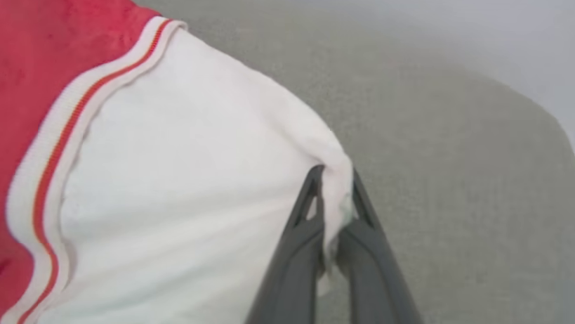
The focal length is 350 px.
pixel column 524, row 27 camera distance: 17 in.
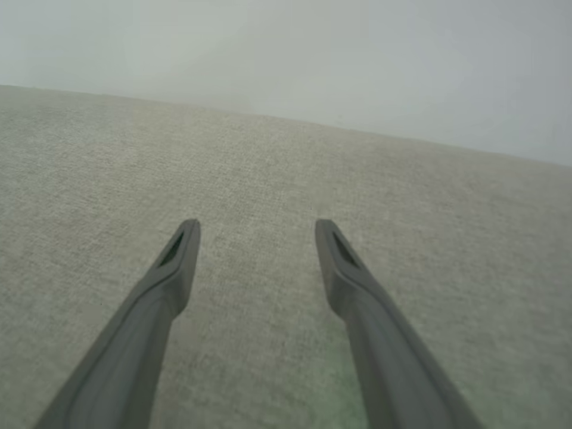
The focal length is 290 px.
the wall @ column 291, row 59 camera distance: 16 in.
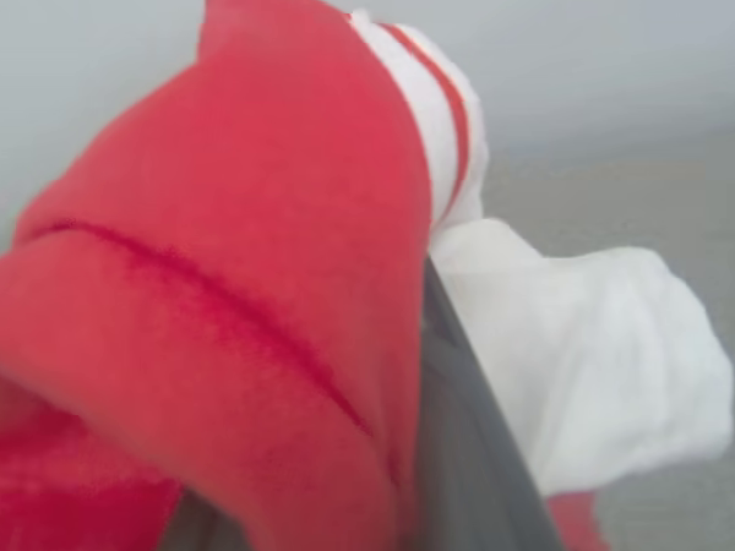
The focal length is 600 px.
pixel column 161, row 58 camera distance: 17 in.
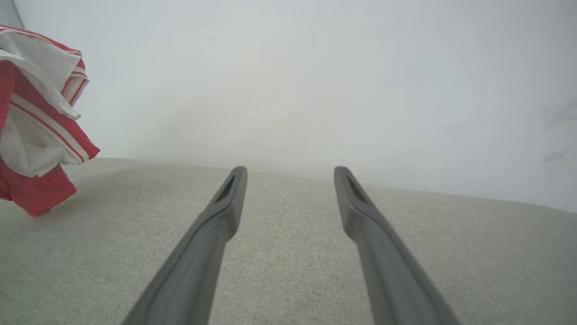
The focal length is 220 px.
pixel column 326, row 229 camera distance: 11 in.
